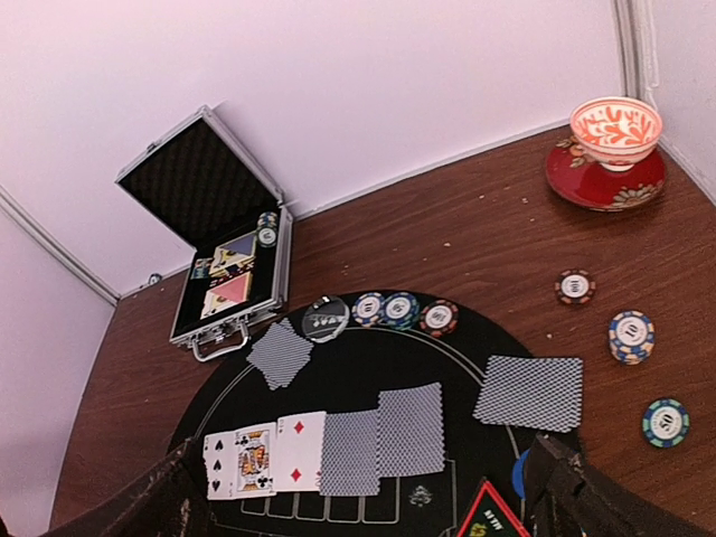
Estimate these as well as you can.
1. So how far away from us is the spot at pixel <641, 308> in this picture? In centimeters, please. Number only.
28.6
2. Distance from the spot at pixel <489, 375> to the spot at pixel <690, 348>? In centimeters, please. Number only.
19.2
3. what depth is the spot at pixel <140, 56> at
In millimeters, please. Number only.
432
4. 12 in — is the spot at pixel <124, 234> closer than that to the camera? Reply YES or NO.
NO
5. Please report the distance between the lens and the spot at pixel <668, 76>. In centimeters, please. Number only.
35.8
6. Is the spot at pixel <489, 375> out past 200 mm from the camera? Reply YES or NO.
YES
